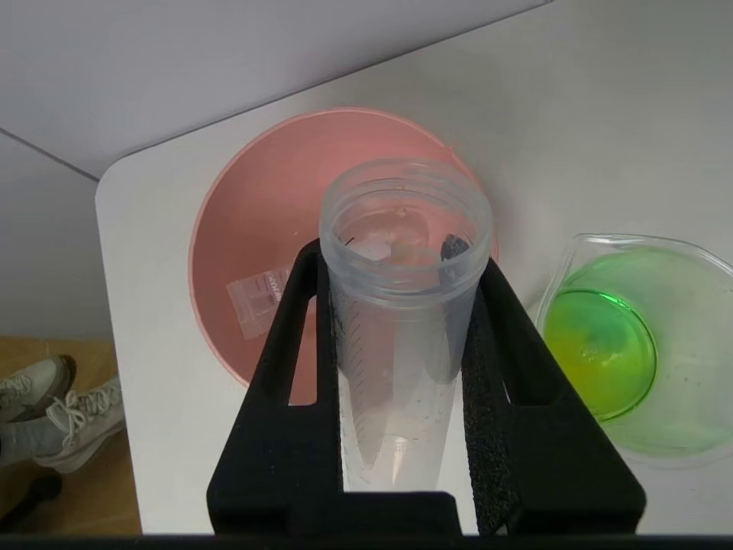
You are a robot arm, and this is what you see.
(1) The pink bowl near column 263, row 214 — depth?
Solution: 28 centimeters
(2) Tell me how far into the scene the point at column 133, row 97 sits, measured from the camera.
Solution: 29 centimeters
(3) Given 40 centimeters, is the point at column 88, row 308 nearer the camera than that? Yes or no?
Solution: no
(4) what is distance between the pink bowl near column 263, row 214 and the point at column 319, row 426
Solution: 22 centimeters
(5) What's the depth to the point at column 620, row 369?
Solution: 27 centimeters
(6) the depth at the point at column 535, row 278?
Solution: 29 centimeters
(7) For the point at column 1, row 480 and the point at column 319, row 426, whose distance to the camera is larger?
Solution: the point at column 1, row 480
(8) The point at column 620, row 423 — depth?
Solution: 26 centimeters
